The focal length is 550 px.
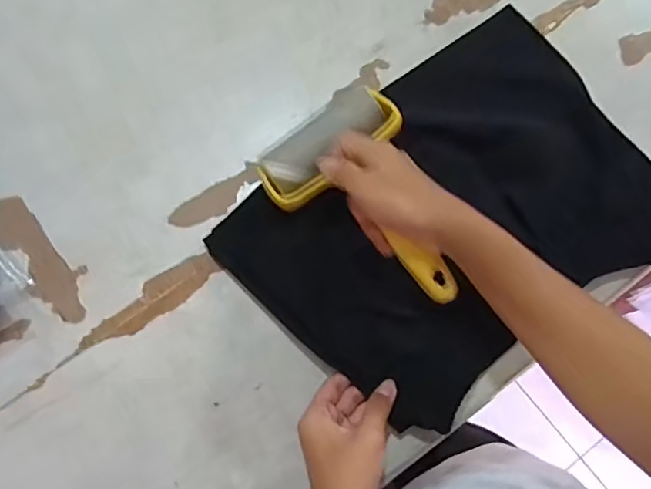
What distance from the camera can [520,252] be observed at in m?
0.35

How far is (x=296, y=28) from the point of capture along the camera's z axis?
52.1 cm

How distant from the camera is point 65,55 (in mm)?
510

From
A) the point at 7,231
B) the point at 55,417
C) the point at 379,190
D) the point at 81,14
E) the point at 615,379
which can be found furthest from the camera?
the point at 81,14

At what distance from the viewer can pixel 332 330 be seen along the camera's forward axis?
427 mm

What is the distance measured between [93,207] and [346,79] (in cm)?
24.9

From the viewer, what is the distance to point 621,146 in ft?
1.51

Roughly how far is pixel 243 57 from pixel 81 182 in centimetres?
18.2

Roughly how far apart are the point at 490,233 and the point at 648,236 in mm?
173

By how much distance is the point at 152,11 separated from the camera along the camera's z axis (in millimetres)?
526

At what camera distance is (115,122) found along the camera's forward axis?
1.603ft

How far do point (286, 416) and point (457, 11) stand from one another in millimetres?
392

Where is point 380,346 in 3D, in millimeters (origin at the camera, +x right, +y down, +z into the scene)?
(42, 80, 424)

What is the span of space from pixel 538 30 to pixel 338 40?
0.18 meters

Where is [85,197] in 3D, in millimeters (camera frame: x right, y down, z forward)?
(-205, -39, 470)

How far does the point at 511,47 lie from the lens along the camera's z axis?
0.50m

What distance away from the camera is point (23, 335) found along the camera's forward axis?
441mm

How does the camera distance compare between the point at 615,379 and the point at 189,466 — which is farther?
the point at 189,466

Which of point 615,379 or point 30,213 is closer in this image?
point 615,379

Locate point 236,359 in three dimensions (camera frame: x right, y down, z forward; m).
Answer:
(-0.072, 0.092, 0.434)

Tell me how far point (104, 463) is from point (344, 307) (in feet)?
0.73

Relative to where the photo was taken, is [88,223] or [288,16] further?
[288,16]

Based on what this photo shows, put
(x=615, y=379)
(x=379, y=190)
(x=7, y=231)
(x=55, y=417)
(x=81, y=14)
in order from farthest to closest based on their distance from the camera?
(x=81, y=14)
(x=7, y=231)
(x=55, y=417)
(x=379, y=190)
(x=615, y=379)
